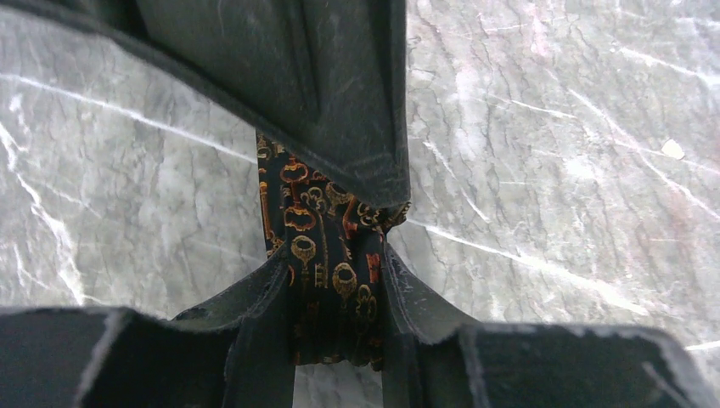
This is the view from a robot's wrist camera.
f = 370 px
Operator: I'm trying to tell which is farther from the camera, the spot at (309, 388) or the spot at (174, 190).
a) the spot at (309, 388)
b) the spot at (174, 190)
Robot: b)
Operator: Which has the larger distance to the camera, the spot at (325, 221) or the spot at (75, 87)?
a) the spot at (75, 87)
b) the spot at (325, 221)
Robot: a)
Operator: Estimate how far from the lens the spot at (58, 82) is.
a) 28 in
b) 3 in
c) 14 in
d) 7 in
Robot: d)
Operator: does the camera sit more than 5 in from the spot at (157, 72)
a) No
b) Yes
Robot: b)
Operator: Estimate the camera's range to the spot at (638, 96).
a) 69 in
b) 15 in
c) 32 in
d) 7 in
Robot: d)
Operator: Can you measure the spot at (157, 72) to the spot at (58, 82)?
a) 2 in
b) 3 in
c) 1 in
Robot: a)
Operator: What's the 3D distance the spot at (638, 96) to the spot at (174, 190)?
a) 5 in
b) 3 in
c) 9 in
Robot: c)
Operator: Between the spot at (309, 388) and the spot at (325, 221), what's the distance?
a) 4 in
b) 11 in
c) 3 in
d) 7 in
Robot: c)
